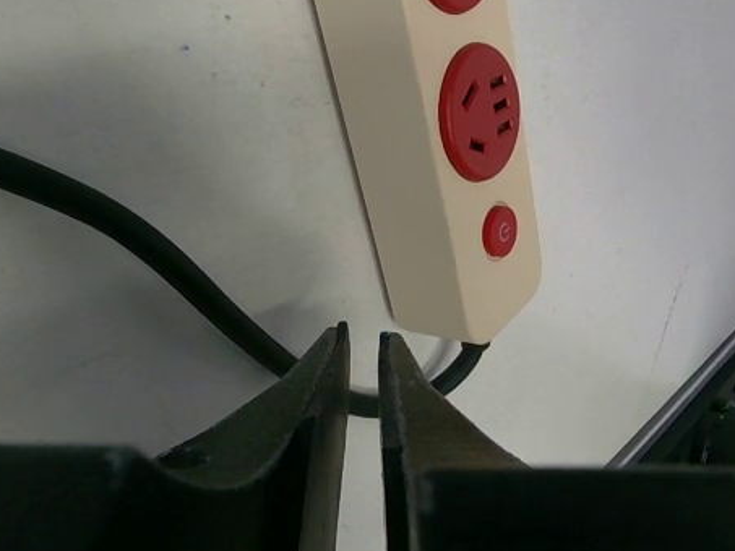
Estimate the distance that separates the surface at (378, 73) and the surface at (583, 26). Give it in m. Number only. 0.137
In this image, which is closer: the surface at (184, 345) or the surface at (696, 52)? surface at (184, 345)
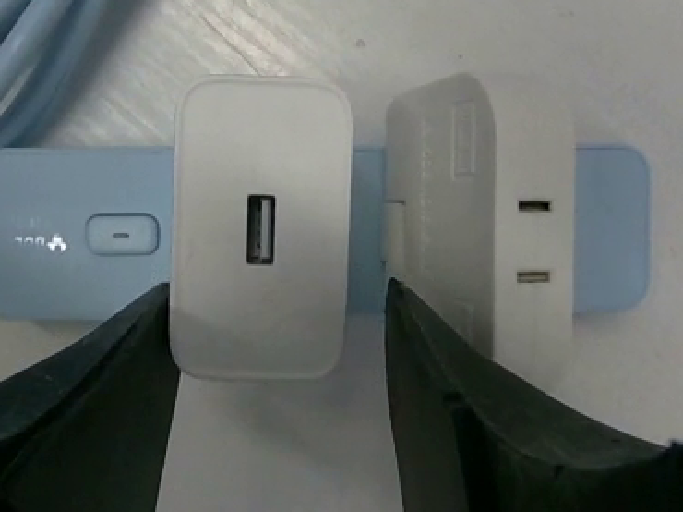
Estimate the distance that separates the surface at (327, 6) and the surface at (589, 270). Give it in m. Number only. 0.100
In this image, which is closer: the surface at (347, 189) or the surface at (327, 6)? surface at (347, 189)
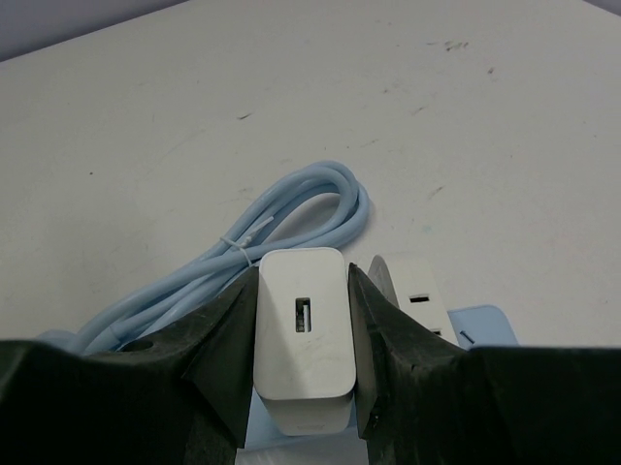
Estimate the distance that separates the surface at (599, 66) and the surface at (393, 91). Give it in m. Number only. 0.176
In this image, which is closer: the surface at (383, 299) or the surface at (462, 248)? surface at (383, 299)
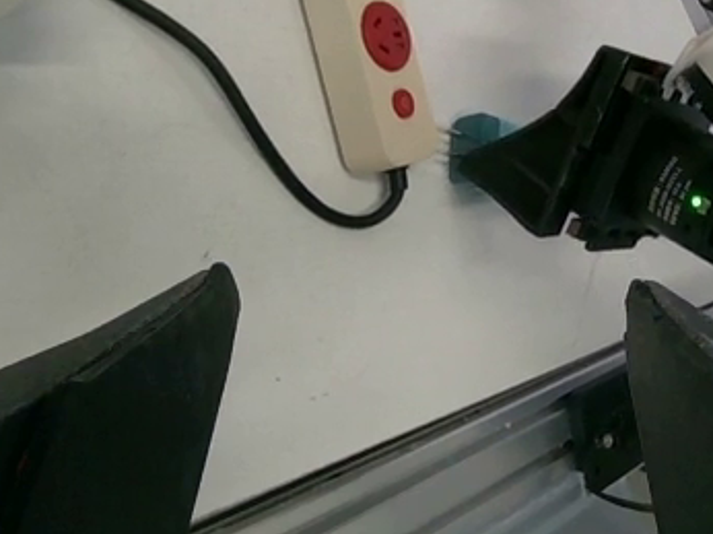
Estimate the distance that separates the surface at (167, 343) and the surface at (139, 322). Give it in m. Number only. 0.005
In this image, which is closer: the surface at (167, 343) or the surface at (219, 58)? surface at (167, 343)
